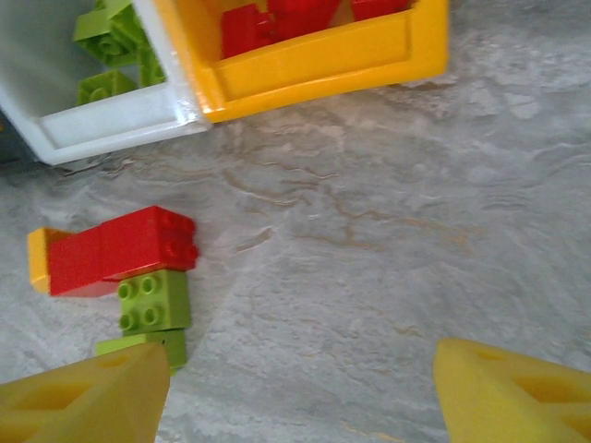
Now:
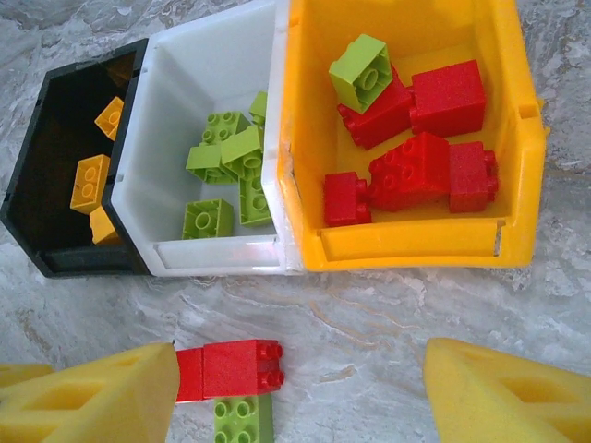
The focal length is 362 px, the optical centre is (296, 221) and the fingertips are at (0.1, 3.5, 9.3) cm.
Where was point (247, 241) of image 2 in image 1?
[137, 96]
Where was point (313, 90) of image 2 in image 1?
out of view
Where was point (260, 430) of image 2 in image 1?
[170, 306]
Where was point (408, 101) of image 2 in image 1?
out of view
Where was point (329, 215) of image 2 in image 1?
[226, 52]
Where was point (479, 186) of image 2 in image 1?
out of view
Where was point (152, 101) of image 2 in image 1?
out of view
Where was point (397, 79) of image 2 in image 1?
out of view
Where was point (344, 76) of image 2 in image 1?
out of view
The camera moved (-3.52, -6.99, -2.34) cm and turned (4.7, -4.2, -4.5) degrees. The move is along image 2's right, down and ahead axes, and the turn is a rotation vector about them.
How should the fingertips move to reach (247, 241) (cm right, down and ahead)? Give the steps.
In image 1: (137, 96)
Lens distortion: small
Corrected for the turn = (137, 96) rotated by (-4.7, 4.2, 4.5) degrees = (180, 121)
Shift in y = 121 - 241 = -120 px
Pixels from centre = 121 - 221 = -100 px
Depth = (focal length × move down - pixels from centre × move ahead) / shift = (362 × (-6.99) - (-100) × (-2.34)) / (-120) = (-2530.38 - 234) / (-120) = -2764.38 / (-120) = 23.0 cm
Right of the camera = (x - centre x) × depth / focal length = (247 - 296) × 23.0 / 362 = -3.1 cm
Down from the camera = (y - centre y) × depth / focal length = (241 - 221) × 23.0 / 362 = 1.3 cm
From the fingertips = (right, down, depth) - fingertips = (-3.1, 1.3, 23.0) - (0.1, 3.5, 9.3) = (-3.2, -2.2, 13.7) cm
Between the fingers? no
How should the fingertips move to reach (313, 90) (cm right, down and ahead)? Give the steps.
In image 1: out of view, so can't triangulate
Depth by eye ≈ 22.9 cm
Right of the camera = (x - centre x) × depth / focal length = (313 - 296) × 22.9 / 362 = 1.1 cm
Down from the camera = (y - centre y) × depth / focal length = (90 - 221) × 22.9 / 362 = -8.3 cm
From the fingertips = (right, down, depth) - fingertips = (1.1, -8.3, 22.9) - (0.1, 3.5, 9.3) = (1.0, -11.8, 13.6) cm
Between the fingers? no
